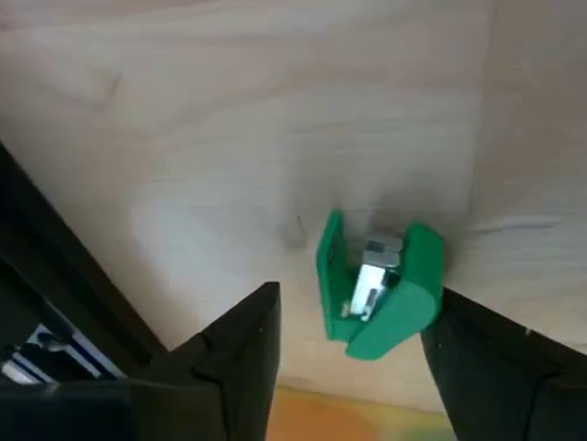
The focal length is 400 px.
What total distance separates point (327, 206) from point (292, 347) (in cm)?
7.5

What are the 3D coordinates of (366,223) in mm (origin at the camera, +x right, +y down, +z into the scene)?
(18, 1, 96)

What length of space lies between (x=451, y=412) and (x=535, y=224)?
0.045 meters

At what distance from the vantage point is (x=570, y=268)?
0.293ft

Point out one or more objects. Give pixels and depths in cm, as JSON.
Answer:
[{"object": "green staple remover", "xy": [378, 288], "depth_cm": 8.9}]

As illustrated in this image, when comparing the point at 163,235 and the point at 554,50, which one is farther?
the point at 163,235

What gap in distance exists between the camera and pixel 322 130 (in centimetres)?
8.1

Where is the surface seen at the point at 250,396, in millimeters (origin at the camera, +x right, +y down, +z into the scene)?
(-8, 32, 73)

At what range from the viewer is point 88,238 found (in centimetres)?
13.3

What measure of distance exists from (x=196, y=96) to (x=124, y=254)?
7.2 cm

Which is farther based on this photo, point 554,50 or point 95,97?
point 95,97

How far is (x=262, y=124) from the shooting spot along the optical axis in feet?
0.276

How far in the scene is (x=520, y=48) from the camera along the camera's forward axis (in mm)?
61

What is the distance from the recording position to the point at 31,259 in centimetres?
12.4

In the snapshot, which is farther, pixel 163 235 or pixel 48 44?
pixel 163 235

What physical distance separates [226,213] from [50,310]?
70 mm

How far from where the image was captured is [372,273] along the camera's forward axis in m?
0.087

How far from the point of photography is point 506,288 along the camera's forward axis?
0.099 m
